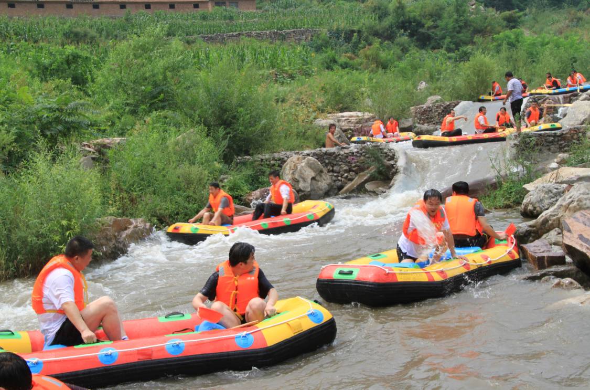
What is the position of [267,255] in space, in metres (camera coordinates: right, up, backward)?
(-0.45, -0.99, -9.83)

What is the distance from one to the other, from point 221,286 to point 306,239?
17.3 feet

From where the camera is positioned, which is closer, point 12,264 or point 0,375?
point 0,375

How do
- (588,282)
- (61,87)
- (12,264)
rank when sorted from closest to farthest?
(588,282) < (12,264) < (61,87)

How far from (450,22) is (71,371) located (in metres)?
39.9

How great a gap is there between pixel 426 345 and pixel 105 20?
34.7m

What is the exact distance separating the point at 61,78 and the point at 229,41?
16154 millimetres

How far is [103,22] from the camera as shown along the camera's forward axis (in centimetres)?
3516

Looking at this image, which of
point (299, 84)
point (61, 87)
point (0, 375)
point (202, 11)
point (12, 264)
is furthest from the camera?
point (202, 11)

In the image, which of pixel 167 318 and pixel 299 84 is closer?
pixel 167 318

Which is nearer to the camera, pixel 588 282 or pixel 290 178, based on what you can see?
pixel 588 282

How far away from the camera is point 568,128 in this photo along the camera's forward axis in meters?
14.1

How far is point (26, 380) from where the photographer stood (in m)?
3.34

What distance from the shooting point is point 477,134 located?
16.5 meters

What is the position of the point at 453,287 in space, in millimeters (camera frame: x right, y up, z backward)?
(1858, -1079, -7031)

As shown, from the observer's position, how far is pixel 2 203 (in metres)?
9.37

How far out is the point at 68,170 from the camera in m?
10.4

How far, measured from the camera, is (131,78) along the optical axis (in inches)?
679

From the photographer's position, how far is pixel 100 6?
128ft

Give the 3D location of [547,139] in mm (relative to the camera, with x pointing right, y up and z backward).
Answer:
(5848, 1277, -13945)

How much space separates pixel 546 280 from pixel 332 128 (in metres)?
10.6

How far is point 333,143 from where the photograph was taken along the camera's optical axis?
1702 cm

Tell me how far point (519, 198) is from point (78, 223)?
8.28 metres
